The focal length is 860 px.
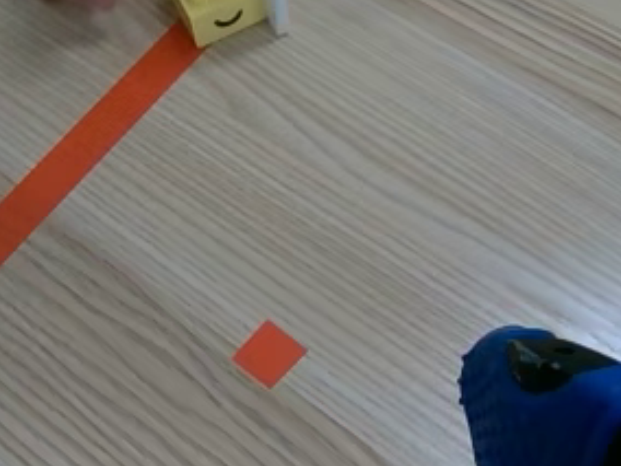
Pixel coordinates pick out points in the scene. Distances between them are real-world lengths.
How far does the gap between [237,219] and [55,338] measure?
0.084m

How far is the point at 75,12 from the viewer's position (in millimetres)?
385

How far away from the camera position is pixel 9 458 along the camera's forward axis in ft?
0.973

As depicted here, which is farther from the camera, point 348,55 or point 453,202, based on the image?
point 348,55

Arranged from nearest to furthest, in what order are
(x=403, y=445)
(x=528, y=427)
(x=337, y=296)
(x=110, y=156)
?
1. (x=528, y=427)
2. (x=403, y=445)
3. (x=337, y=296)
4. (x=110, y=156)

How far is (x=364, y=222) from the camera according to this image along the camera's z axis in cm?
33.7

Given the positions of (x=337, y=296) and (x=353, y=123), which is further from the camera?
(x=353, y=123)

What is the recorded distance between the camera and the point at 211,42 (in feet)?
1.229

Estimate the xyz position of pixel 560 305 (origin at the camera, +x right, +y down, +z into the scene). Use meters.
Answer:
(0.091, 0.027, 0.321)

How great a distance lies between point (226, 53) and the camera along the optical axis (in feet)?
1.226

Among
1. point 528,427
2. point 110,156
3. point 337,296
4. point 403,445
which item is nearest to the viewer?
point 528,427

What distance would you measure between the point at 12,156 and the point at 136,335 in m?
0.099

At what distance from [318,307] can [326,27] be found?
5.04 inches

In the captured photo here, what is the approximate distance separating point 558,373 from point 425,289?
224 mm

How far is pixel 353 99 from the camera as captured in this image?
1.188 ft

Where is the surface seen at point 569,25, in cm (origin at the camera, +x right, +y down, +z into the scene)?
(10.7, -8.5, 37.7)

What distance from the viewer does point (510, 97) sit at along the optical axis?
361 mm

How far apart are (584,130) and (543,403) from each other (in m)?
0.271

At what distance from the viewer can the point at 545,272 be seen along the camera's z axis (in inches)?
12.88

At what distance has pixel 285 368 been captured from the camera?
0.311m

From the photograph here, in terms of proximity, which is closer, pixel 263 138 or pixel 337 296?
pixel 337 296

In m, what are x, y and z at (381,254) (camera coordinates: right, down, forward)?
(0.026, 0.009, 0.331)

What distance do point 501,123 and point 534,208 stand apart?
1.55 inches
